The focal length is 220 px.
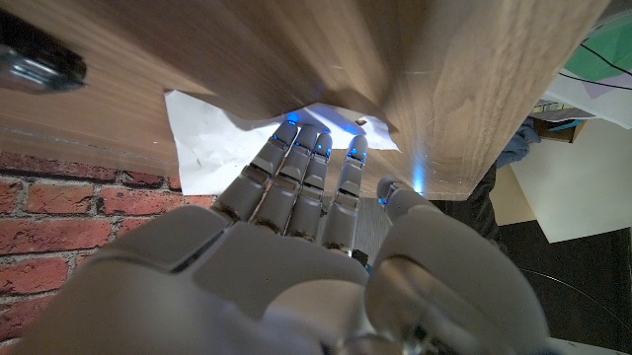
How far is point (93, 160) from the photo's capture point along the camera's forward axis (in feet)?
1.399

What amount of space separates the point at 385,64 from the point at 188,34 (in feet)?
0.270

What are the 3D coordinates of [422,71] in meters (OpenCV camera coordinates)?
(0.046, -0.048, 0.099)

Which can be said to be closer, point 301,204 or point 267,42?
point 267,42

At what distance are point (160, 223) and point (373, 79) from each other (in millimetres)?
103

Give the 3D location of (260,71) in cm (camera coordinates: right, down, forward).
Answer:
(-3.0, -5.2, 10.9)

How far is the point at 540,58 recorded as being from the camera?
3.41 inches

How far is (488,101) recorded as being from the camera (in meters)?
0.119

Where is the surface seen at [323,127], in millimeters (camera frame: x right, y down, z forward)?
(2, -36, 146)

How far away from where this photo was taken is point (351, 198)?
0.117 meters

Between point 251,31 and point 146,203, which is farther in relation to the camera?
point 146,203

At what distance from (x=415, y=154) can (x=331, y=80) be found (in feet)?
0.503

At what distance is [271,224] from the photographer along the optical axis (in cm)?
9.7

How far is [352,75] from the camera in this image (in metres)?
0.105

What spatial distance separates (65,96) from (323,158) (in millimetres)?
187

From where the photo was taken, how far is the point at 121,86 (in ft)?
0.442

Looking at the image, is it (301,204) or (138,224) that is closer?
(301,204)

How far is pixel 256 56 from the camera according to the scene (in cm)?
9.8

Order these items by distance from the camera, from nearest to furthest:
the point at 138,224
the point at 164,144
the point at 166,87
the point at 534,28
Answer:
the point at 534,28 → the point at 166,87 → the point at 164,144 → the point at 138,224

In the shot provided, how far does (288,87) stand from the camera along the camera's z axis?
120 millimetres

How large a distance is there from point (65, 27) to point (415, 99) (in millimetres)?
162

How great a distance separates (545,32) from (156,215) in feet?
2.483

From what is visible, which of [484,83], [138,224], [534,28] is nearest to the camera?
[534,28]
